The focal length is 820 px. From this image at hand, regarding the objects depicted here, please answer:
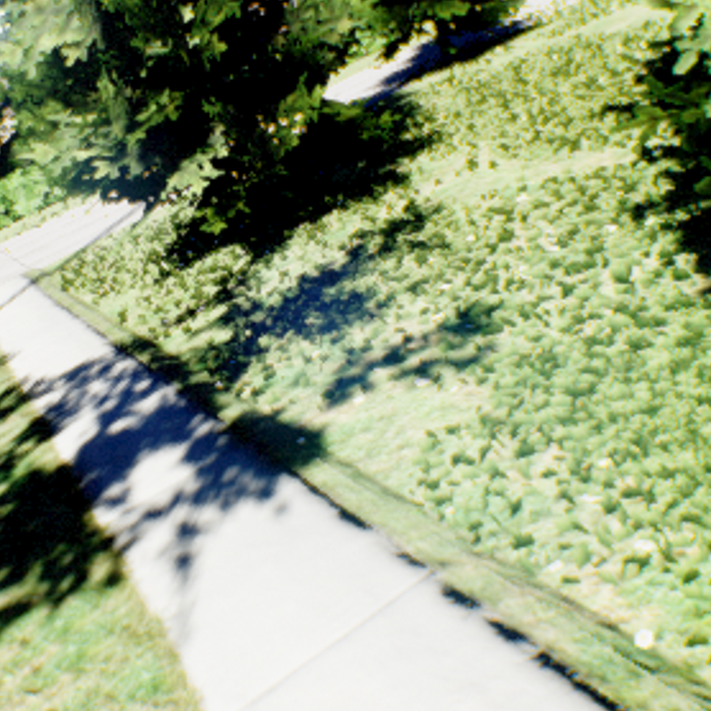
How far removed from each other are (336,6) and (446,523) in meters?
7.69

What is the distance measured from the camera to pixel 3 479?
6.87m

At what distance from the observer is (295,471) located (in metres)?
5.32

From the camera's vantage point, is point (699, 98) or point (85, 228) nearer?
point (699, 98)

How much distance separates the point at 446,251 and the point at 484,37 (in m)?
19.7

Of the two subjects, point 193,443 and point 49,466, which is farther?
point 49,466

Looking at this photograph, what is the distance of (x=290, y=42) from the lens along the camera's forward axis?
10.1 metres

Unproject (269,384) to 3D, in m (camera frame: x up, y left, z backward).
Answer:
(-0.23, 0.76, -6.97)

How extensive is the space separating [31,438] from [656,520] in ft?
18.3

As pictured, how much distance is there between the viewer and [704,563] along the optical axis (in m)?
3.78

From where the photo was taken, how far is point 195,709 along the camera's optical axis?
3.75 m

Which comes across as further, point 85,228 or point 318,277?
point 85,228

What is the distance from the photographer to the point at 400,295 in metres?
7.79

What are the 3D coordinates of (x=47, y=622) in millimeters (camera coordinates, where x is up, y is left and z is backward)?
(-1534, 1800, -4710)

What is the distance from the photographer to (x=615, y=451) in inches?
179

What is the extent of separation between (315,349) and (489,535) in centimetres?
310

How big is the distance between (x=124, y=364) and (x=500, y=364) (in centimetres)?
437

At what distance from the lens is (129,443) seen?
6637mm

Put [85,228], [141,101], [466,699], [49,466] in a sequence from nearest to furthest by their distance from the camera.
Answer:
[466,699], [49,466], [141,101], [85,228]

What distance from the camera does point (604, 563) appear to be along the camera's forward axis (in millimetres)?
3948

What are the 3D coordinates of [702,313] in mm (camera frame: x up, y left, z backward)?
(301, -2027, -5452)

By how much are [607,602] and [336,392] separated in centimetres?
298

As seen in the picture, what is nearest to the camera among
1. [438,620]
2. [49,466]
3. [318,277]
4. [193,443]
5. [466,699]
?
[466,699]
